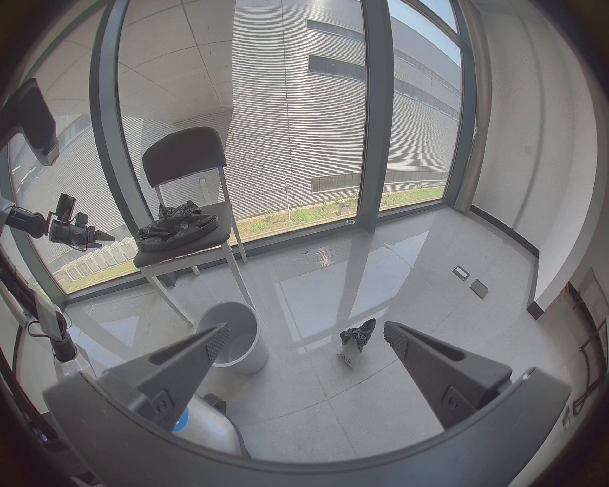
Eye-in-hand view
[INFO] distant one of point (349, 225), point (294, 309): Point (349, 225)
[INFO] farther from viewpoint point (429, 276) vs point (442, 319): Point (429, 276)
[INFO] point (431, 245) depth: 42.9 in
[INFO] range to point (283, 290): 33.7 in
